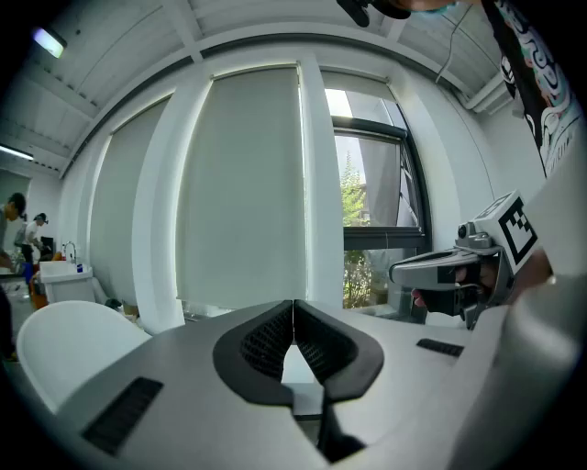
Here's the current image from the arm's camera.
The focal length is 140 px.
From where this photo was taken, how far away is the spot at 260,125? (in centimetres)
The depth is 75.7 cm.
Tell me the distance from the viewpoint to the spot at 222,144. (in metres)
Around 0.759 m.
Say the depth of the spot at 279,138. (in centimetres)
Looks like 74.8 cm.
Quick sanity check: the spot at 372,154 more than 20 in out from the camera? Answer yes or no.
Yes
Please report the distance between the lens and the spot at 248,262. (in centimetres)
Depth: 72.2 cm.
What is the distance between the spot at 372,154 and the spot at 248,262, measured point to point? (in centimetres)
About 127.6 cm.
